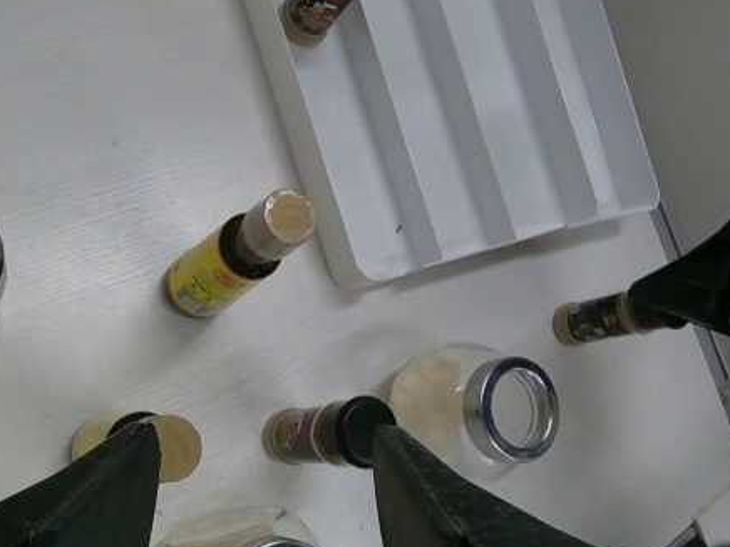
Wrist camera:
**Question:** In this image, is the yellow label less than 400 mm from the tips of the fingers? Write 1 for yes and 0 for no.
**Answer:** 1

